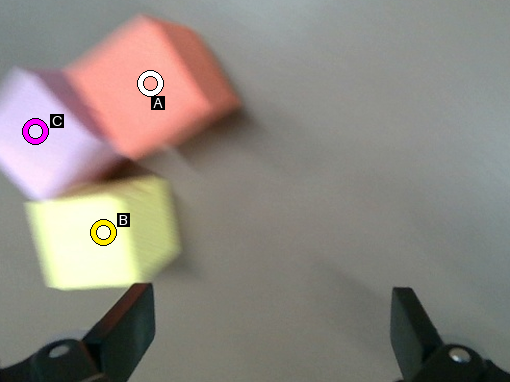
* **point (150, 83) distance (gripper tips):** 0.145 metres
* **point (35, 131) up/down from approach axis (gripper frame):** up 0.069 metres
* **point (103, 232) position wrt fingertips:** left 0.114 metres / up 0.005 metres / forward 0.091 metres
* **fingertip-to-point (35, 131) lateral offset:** left 0.151 metres
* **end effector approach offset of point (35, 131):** 0.087 metres
